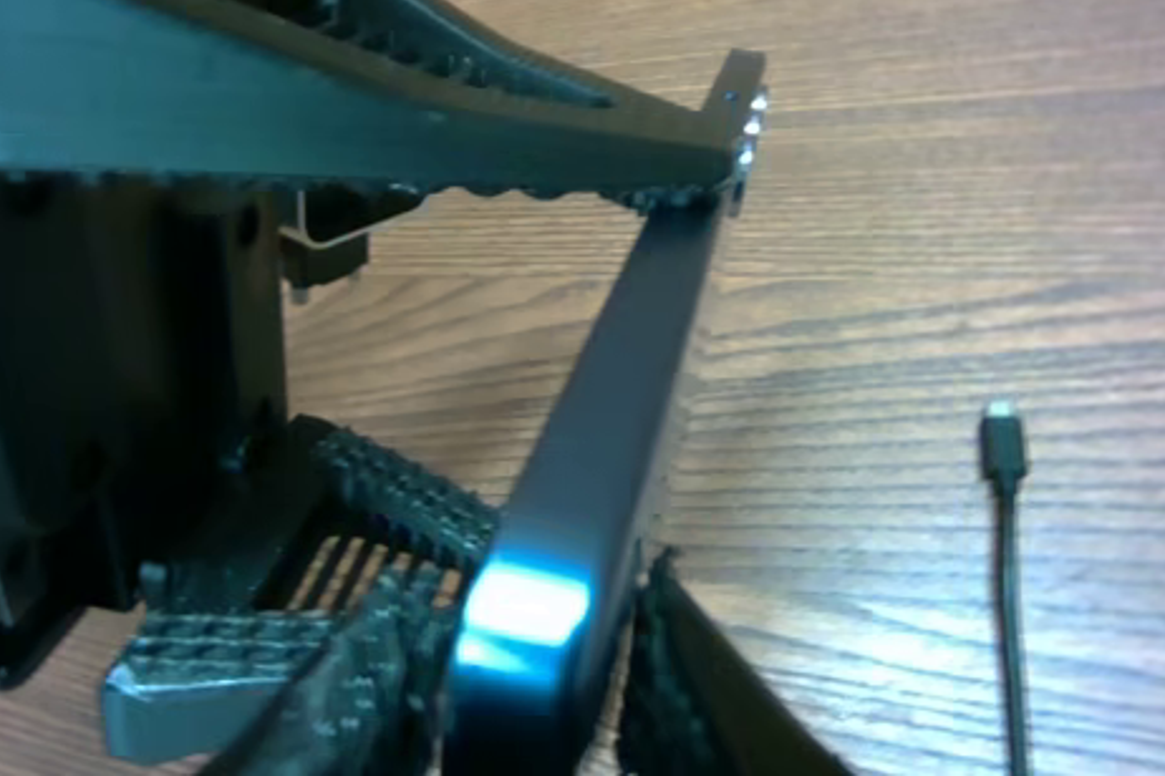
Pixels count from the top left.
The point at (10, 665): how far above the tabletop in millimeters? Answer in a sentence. Its height is 169mm.
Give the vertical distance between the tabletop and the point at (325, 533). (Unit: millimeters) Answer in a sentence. It's 136mm up.
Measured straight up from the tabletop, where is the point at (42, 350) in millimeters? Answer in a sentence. It's 210mm up.
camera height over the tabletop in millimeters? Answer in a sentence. It's 270mm up.
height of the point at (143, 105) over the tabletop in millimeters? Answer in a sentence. It's 233mm up.
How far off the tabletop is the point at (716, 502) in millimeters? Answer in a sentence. It's 0mm up.
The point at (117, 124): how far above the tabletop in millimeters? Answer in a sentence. It's 233mm up.
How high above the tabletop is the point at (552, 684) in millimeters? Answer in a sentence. Its height is 220mm.
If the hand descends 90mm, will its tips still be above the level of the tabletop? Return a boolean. true
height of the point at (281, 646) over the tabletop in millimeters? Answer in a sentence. Its height is 156mm.
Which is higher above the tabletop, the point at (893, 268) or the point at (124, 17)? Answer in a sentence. The point at (124, 17) is higher.
